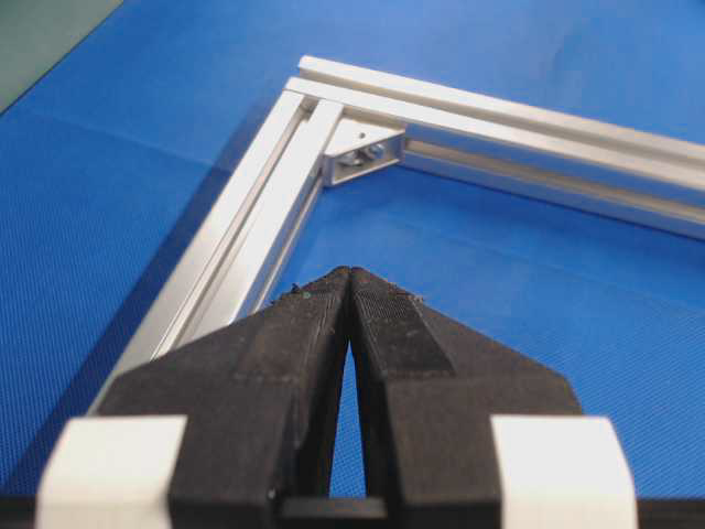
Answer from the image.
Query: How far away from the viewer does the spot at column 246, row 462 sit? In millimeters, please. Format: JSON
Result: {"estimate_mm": 64}
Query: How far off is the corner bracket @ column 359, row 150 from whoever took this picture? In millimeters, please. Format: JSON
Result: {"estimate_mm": 314}
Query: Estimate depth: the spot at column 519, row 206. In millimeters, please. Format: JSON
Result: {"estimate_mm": 318}
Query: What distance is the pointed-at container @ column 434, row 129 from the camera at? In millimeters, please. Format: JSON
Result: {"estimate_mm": null}
